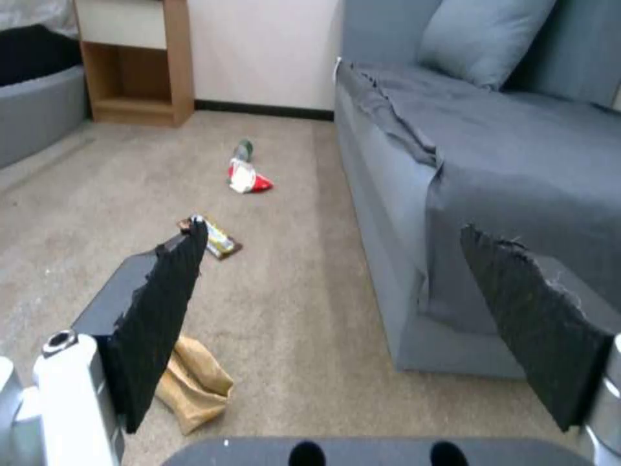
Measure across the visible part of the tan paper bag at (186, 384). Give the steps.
Actual span ≈ 9.9 cm
Edge pixels: (163, 402), (217, 362)
Span in the image = sqrt((217 - 163)^2 + (402 - 362)^2) = 67 px
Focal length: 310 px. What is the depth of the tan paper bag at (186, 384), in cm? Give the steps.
Depth = focal length * actual span / span in the image = 310 * 9.9 / 67 = 45.8 cm
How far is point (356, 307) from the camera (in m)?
0.714
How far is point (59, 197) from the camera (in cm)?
95.6
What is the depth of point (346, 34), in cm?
157.9
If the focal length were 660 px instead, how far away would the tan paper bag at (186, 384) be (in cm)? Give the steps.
Depth = focal length * actual span / span in the image = 660 * 9.9 / 67 = 97.5 cm
